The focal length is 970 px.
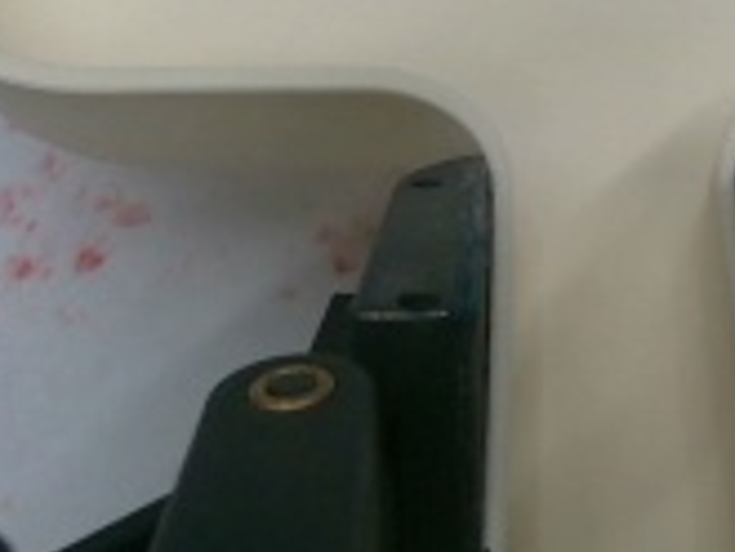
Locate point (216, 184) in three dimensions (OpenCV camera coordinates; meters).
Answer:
(-0.023, -0.014, 0.160)

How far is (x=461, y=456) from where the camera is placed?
0.253 feet

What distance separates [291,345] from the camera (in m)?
0.152

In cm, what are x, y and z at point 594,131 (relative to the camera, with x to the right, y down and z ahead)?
(2.7, -1.7, 11.4)

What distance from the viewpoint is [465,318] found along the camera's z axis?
0.076 m

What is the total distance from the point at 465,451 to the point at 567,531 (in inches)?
1.02

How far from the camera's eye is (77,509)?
0.153 meters

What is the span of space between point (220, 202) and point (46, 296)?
0.030 m

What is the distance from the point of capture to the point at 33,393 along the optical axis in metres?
0.158

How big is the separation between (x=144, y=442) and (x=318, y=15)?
69 millimetres

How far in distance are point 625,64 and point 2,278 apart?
0.102m

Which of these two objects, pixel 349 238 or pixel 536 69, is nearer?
pixel 536 69

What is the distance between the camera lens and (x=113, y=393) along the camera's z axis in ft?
0.512

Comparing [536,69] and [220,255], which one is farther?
[220,255]

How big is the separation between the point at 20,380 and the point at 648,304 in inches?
3.93

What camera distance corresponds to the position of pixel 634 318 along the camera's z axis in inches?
4.12

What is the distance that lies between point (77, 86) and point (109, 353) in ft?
0.211

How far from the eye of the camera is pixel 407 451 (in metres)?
0.078

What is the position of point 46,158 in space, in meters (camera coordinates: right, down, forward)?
(-0.049, -0.019, 0.166)

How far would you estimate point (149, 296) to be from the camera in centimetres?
15.8
